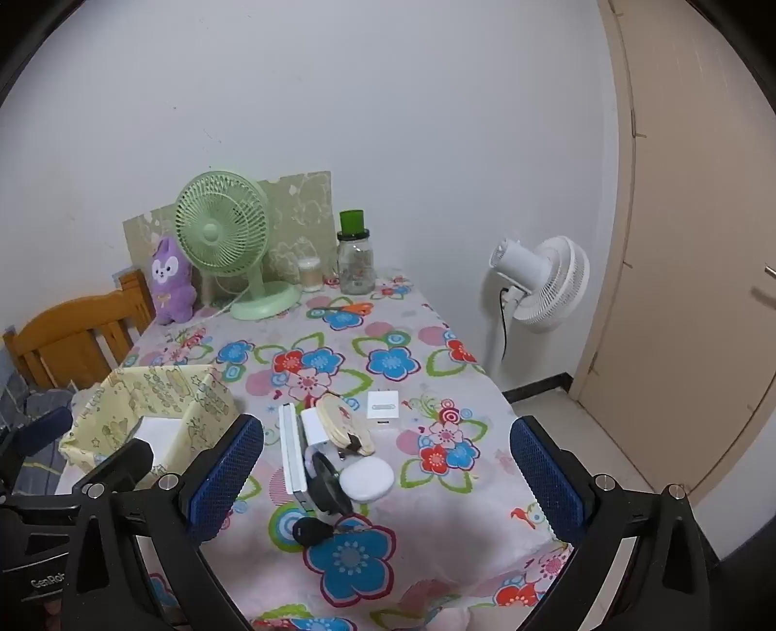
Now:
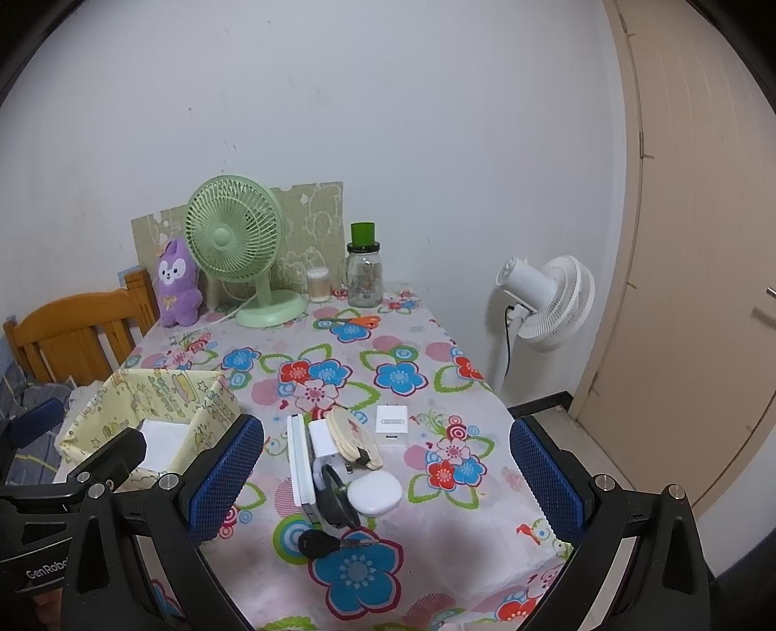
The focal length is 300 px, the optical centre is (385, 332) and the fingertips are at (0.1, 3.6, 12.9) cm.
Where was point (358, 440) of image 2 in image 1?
[349, 427]
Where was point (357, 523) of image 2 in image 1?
[349, 509]
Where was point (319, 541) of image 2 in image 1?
[313, 528]
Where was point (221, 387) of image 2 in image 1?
[213, 380]
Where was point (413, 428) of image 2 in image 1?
[405, 413]
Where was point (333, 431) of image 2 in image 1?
[323, 419]
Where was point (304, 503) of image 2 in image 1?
[296, 491]
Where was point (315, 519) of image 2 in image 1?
[308, 506]
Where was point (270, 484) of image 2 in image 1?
[264, 474]
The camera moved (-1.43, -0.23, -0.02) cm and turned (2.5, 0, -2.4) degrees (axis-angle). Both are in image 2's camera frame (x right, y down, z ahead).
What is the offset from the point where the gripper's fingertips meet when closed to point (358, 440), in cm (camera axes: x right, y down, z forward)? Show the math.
In image 1: (349, 427)
Lens distortion: small
Corrected for the turn = (349, 427) rotated by (-2.5, 0, 2.4) degrees = (344, 440)
Parallax in x = 344 - 358 = -14 px
Pixels from centre = 344 - 385 = -41 px
Depth = (focal length * move right - pixels from centre * move ahead) / parallax = (300 * (-1.43) - (-41) * (-0.02)) / (-14) = (-429 - 0.82) / (-14) = -429.82 / (-14) = 30.7 cm
Right of the camera: about -2.9 cm
Down from the camera: about 11.6 cm
From the fingertips = (right, down, depth) - fingertips = (-2.9, 11.6, 30.7) - (0.1, 3.6, 12.9) = (-3.0, 8.0, 17.8) cm
Between the fingers? no
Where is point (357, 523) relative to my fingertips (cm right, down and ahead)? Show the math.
In image 1: (349, 509)
Lens distortion: too large to triangulate
Depth: about 23.4 cm
Right of the camera: about -2.6 cm
Down from the camera: about 17.5 cm
From the fingertips = (right, down, depth) - fingertips = (-2.6, 17.5, 23.4) - (0.1, 3.6, 12.9) = (-2.7, 13.9, 10.5) cm
Between the fingers? no
